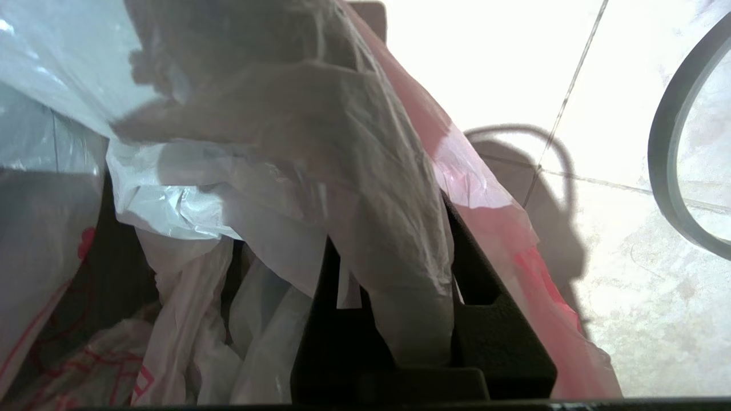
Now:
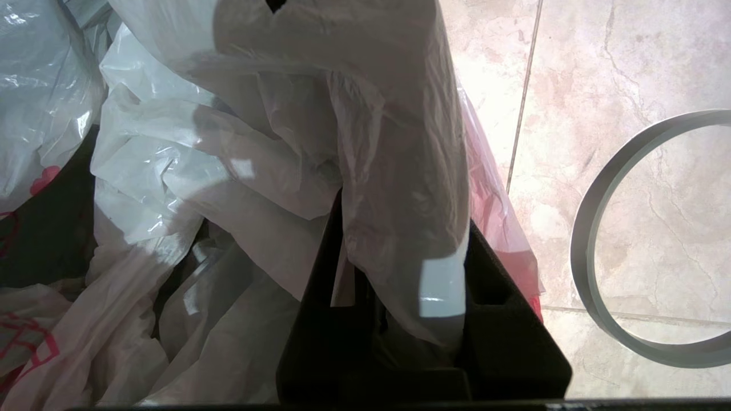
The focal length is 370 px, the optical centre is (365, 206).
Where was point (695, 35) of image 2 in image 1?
out of view
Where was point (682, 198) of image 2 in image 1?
out of view
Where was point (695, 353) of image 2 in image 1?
out of view
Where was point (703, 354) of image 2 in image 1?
out of view
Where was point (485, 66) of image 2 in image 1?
out of view
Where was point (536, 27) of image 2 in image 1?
out of view
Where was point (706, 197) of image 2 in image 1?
out of view
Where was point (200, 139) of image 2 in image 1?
moved
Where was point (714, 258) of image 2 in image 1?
out of view
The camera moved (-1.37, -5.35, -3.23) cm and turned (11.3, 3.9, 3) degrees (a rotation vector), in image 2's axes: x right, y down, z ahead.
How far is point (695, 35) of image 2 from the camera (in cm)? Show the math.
Same point in image 1: out of view, so can't triangulate
Depth ≈ 28.8 cm
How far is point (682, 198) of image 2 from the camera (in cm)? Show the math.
Same point in image 1: out of view, so can't triangulate
Depth ≈ 30.3 cm
